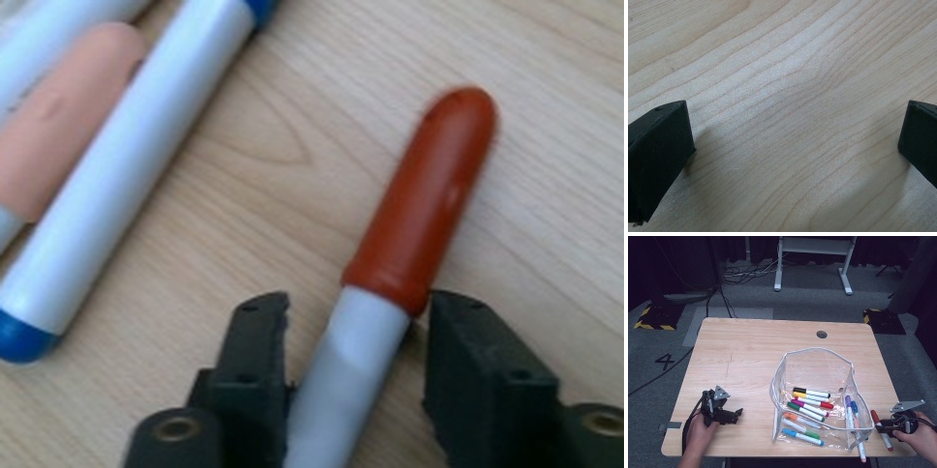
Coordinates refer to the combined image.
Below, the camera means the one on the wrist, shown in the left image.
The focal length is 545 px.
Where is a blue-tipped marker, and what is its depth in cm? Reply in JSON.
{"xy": [121, 173], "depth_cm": 11.0}
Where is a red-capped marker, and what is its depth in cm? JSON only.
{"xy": [415, 211], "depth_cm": 10.7}
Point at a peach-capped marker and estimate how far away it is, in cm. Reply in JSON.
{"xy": [51, 121], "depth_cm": 11.2}
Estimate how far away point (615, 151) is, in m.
0.116
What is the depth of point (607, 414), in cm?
6.9
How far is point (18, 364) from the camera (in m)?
0.119
